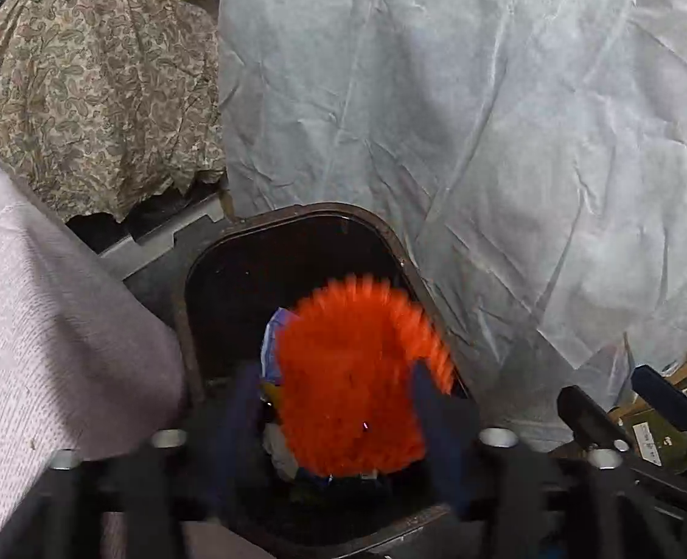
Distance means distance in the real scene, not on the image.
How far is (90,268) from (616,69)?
38.6 cm

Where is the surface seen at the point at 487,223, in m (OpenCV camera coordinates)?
(0.130, -0.050, 0.317)

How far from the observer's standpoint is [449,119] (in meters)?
0.305

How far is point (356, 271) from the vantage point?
41.5 centimetres

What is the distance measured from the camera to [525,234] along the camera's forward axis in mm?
289

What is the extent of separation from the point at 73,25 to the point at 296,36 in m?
0.434

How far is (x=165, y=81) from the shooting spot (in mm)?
625

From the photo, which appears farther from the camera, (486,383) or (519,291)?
(486,383)

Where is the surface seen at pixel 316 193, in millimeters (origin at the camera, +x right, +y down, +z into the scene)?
(-39, -124, 532)

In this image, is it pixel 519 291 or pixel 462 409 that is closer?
pixel 462 409

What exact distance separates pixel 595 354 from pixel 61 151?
0.879 meters

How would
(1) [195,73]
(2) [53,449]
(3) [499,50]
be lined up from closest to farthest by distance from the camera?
(2) [53,449], (3) [499,50], (1) [195,73]

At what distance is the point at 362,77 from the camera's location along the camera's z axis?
36.0 centimetres

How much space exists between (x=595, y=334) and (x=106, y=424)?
34.7cm

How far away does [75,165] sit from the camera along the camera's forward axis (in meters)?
0.578

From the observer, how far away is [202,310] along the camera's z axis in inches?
13.89

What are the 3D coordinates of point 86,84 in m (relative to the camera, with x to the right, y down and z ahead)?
(-0.468, -0.352, 0.491)

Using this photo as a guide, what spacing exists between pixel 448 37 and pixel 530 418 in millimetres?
419

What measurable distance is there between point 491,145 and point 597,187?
96 mm

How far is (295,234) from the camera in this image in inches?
15.02

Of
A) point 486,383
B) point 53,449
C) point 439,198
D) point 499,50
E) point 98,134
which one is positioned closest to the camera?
point 53,449

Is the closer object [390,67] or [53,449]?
[53,449]

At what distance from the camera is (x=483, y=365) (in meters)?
0.406
